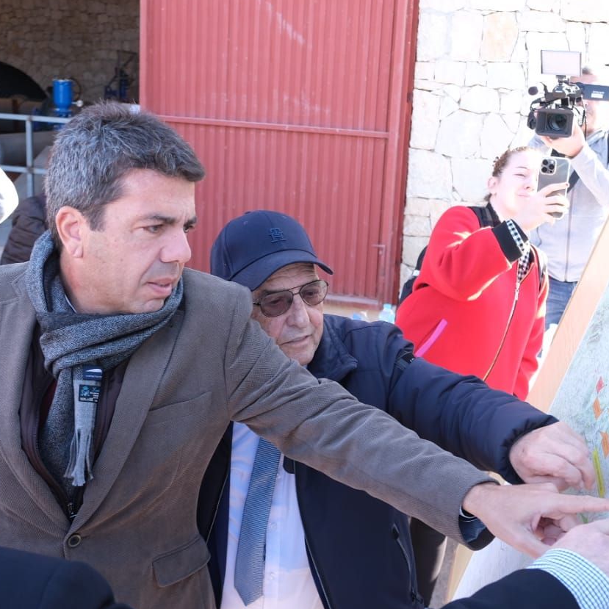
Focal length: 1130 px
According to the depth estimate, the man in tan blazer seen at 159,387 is 1.86 m from the camera.
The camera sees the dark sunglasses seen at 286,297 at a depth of 2.20 m.
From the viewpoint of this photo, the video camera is 3.38 m away.
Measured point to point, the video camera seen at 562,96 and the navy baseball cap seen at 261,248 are 1.50 m apart.
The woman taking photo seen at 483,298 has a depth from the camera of 2.91 m.
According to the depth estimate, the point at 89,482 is 1.84 m from the camera.
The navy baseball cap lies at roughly 2.21 m from the camera.
